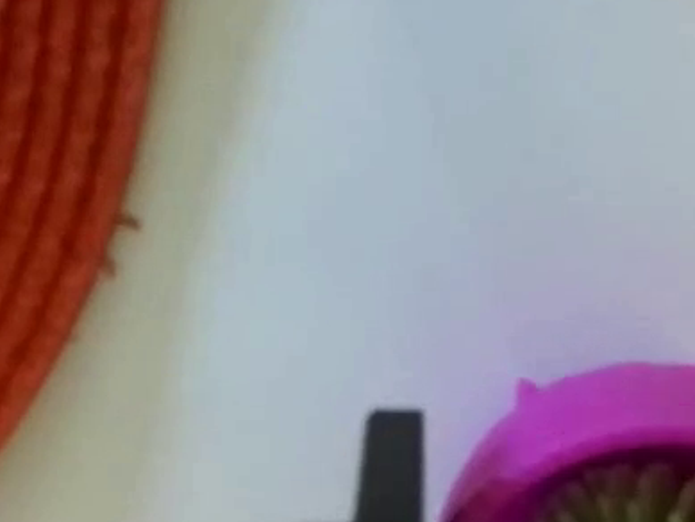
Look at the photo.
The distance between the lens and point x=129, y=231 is 196 millimetres.
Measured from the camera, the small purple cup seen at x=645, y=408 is 168 millimetres away.
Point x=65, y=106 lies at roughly 186 millimetres from the camera.
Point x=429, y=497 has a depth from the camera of 206 millimetres.
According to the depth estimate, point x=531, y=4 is 178 millimetres from the camera.
